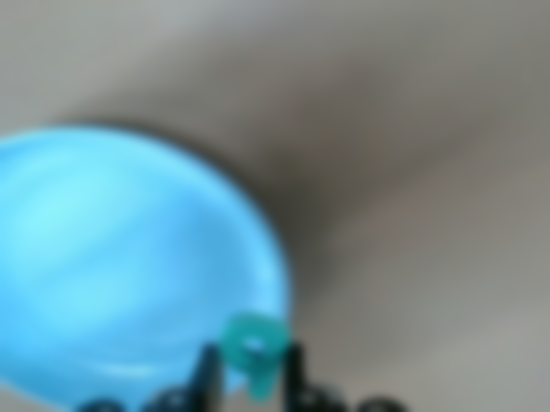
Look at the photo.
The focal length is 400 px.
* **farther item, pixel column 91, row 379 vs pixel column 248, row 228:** pixel column 91, row 379
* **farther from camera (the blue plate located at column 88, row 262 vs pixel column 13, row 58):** the blue plate located at column 88, row 262
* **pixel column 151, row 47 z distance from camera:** 19.0 cm
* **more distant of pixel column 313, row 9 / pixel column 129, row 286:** pixel column 129, row 286
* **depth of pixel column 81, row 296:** 24.1 cm
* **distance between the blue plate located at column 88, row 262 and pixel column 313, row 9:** 18.2 cm
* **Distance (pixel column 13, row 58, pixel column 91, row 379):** 19.8 cm
